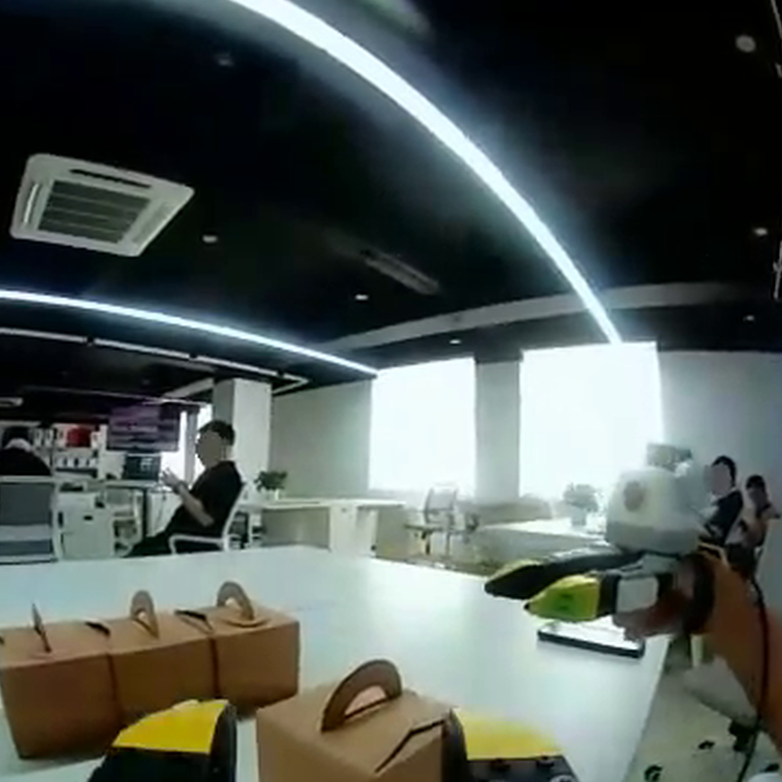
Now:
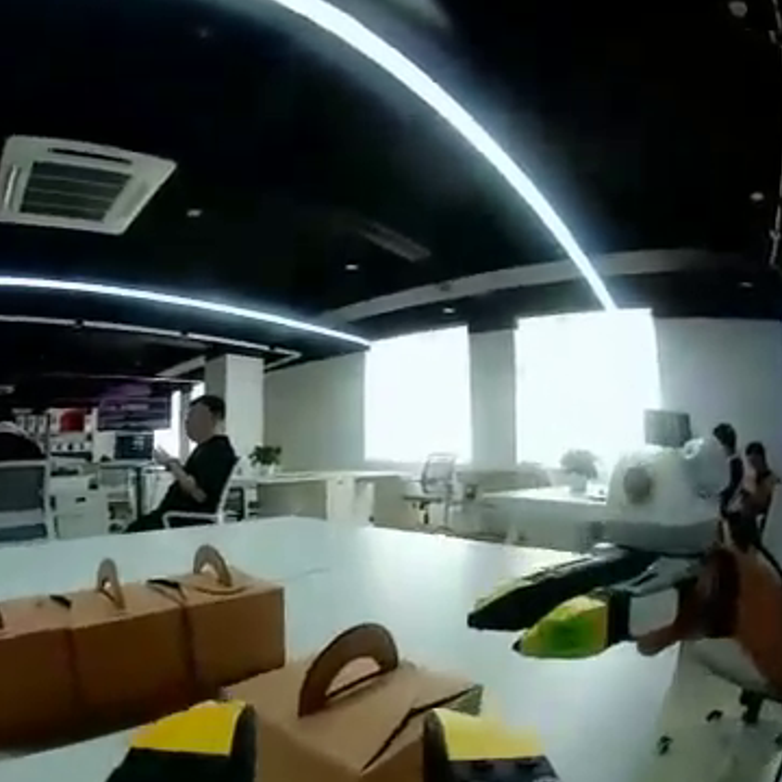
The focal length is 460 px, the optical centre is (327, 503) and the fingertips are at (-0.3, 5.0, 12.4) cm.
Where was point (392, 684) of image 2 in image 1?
[397, 709]
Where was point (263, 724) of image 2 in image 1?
[285, 736]
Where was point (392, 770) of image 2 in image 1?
[404, 771]
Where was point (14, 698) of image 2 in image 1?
[59, 714]
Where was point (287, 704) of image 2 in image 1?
[312, 723]
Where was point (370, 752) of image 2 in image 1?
[381, 758]
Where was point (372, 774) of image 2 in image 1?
[384, 776]
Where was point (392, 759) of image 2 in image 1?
[397, 766]
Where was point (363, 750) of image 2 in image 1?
[374, 757]
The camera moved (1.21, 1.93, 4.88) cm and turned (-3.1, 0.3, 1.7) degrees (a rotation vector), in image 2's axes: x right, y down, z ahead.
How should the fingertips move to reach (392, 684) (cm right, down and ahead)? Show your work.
In image 1: (397, 709)
Lens distortion: too large to triangulate
Depth by eye ~ 21.6 cm
Right of the camera ~ 3.2 cm
Down from the camera ~ 9.0 cm
Offset = (right, down, depth) - fingertips = (3.2, 9.0, 21.6) - (-0.3, 5.0, 12.4) = (3.5, 4.0, 9.2) cm
Between the fingers? no
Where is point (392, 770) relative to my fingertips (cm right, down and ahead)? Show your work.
In image 1: (404, 771)
Lens distortion: too large to triangulate
Depth by eye ~ 16.2 cm
Right of the camera ~ 2.6 cm
Down from the camera ~ 10.7 cm
Offset = (right, down, depth) - fingertips = (2.6, 10.7, 16.2) - (-0.3, 5.0, 12.4) = (2.9, 5.7, 3.8) cm
Between the fingers? no
